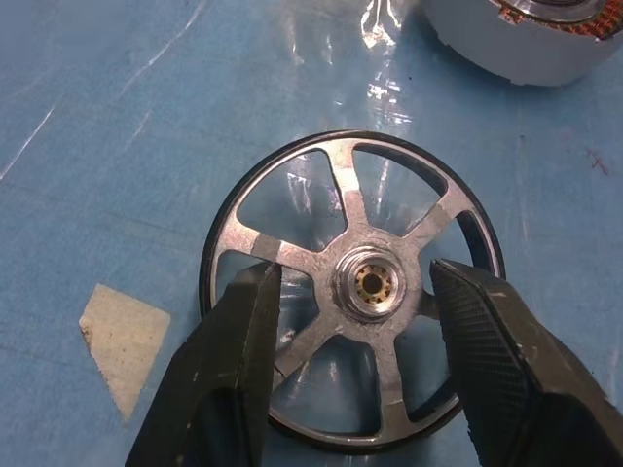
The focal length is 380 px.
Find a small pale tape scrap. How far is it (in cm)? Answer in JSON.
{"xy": [121, 330], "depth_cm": 11.6}
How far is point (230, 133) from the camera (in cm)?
14.7
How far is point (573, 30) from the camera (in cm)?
14.0
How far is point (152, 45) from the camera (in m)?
0.159
